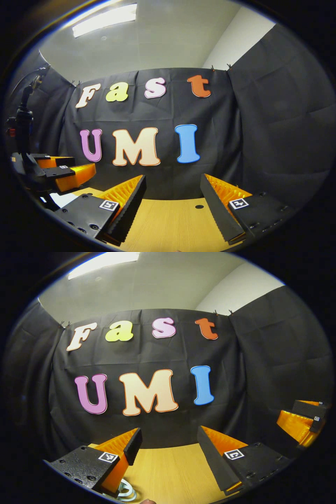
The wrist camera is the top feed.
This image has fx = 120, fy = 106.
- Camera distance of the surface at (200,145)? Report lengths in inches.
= 31.9
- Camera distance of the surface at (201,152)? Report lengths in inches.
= 31.2
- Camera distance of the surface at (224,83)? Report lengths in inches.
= 41.0
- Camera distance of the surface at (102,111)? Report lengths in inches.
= 37.3
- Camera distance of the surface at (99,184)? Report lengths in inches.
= 28.8
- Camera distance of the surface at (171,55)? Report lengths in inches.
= 81.1
